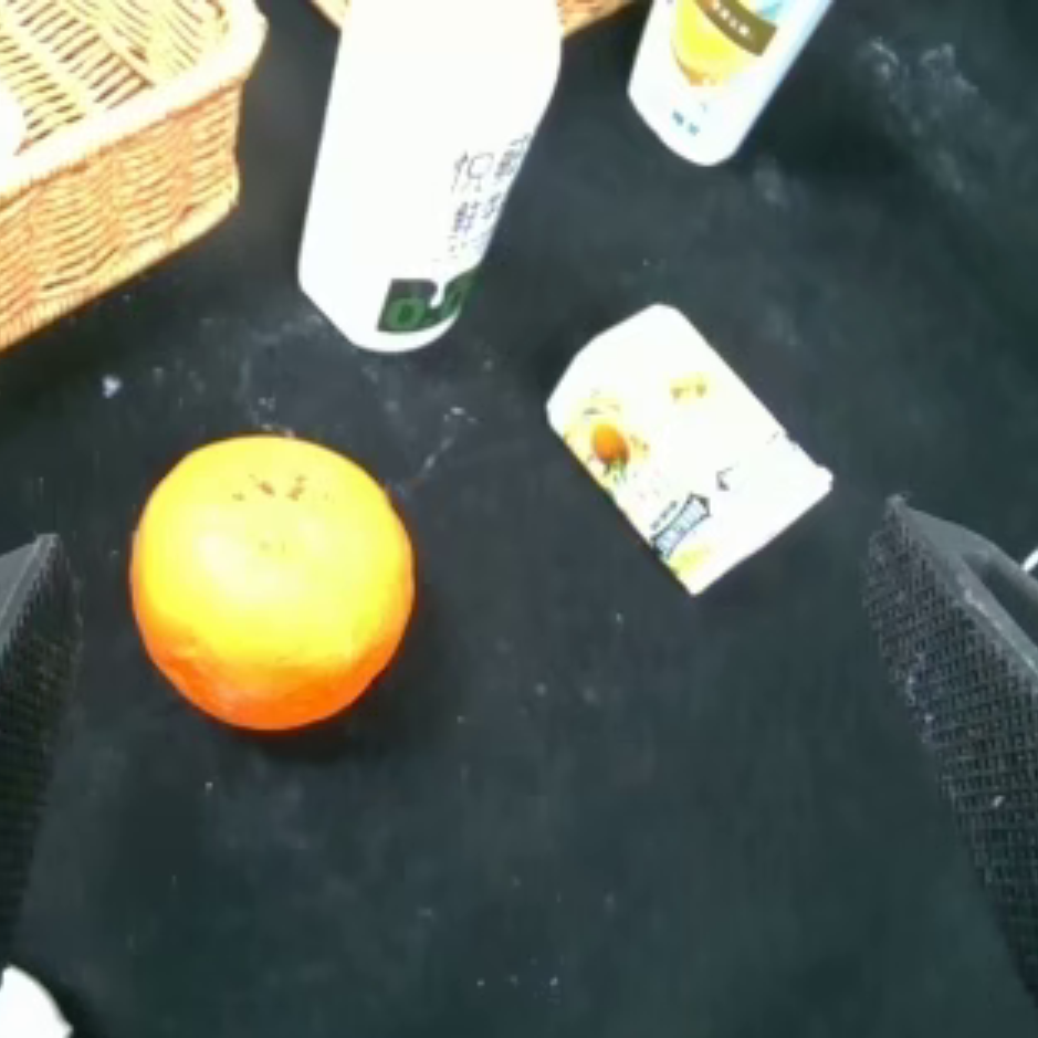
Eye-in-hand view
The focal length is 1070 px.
the orange at pixel [266, 545] width estimate - 0.067 metres
spatial distance the orange at pixel [266, 545] to the wavy white bottle at pixel [446, 77] - 0.128 metres
